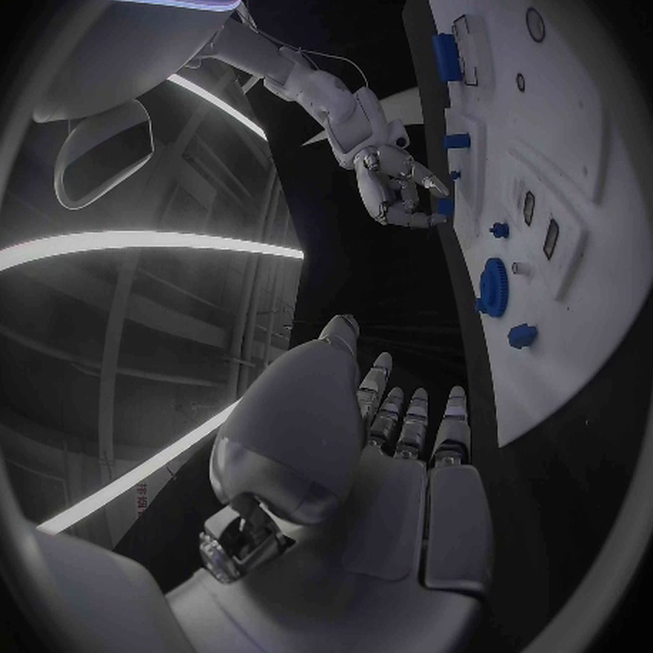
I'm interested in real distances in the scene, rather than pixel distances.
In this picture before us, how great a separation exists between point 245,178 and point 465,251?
335.6 centimetres

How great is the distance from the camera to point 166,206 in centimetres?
167.5

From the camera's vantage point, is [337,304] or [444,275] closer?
[444,275]

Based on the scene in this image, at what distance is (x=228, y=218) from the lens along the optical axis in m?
2.497

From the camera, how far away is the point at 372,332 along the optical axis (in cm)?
126.2

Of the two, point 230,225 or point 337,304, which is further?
point 230,225

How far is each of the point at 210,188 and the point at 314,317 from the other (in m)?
2.182

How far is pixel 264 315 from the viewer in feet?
10.210

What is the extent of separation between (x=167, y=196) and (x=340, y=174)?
208.9 centimetres

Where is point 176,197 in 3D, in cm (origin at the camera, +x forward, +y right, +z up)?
(176.6, -185.2, 127.4)

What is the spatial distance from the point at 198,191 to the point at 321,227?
6.280ft

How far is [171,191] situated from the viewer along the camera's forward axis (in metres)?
1.704

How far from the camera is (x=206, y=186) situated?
209.5 cm

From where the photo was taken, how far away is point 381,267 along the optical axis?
134.2cm

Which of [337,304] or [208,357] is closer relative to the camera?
[337,304]

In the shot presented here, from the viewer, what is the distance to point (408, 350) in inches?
42.12

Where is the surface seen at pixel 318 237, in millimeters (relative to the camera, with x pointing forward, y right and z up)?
(1547, -65, 595)
